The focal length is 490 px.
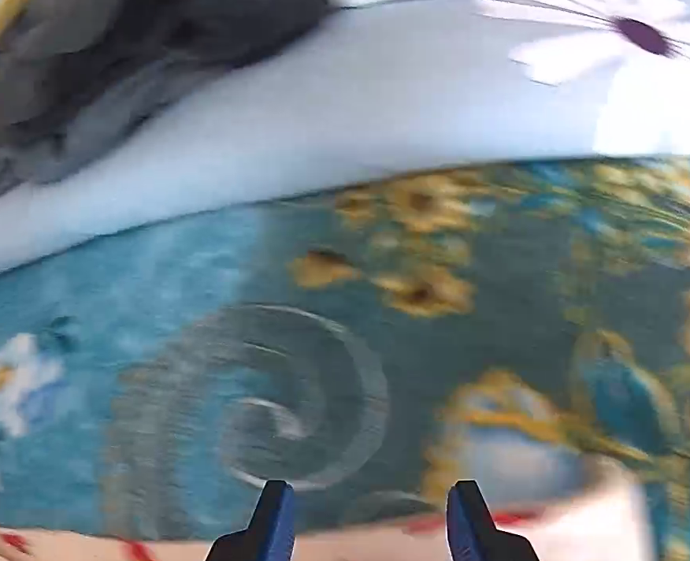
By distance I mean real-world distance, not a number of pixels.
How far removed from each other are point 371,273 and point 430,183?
0.223ft

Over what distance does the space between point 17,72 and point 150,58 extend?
94mm

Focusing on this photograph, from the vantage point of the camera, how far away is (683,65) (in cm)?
22.1

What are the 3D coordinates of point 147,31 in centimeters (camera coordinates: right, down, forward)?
(-13.3, -17.5, 27.9)

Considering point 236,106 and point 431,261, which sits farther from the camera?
point 236,106

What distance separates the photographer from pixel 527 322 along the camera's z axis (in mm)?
215

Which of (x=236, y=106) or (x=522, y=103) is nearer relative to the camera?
(x=522, y=103)

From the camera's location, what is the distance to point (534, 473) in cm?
17.6

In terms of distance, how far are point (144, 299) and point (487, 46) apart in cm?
26.3

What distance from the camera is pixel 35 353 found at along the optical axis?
0.294 meters

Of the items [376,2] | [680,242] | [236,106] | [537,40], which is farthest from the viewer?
[376,2]

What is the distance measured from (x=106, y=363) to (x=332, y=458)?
0.160 m

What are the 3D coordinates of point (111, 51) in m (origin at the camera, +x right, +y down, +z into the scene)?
(-0.154, -0.159, 0.270)

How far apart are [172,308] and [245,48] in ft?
0.614

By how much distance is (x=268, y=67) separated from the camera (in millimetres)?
317

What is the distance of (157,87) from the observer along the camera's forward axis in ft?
1.018

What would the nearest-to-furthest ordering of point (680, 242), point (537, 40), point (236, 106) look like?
point (680, 242) → point (537, 40) → point (236, 106)

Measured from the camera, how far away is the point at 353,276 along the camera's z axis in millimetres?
257

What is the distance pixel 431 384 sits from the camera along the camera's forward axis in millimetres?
210

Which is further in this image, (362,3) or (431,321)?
(362,3)

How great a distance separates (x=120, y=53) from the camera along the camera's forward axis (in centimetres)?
27.7

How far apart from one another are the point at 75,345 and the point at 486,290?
258 mm

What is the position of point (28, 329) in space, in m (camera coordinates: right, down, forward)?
(-0.240, 0.026, 0.309)
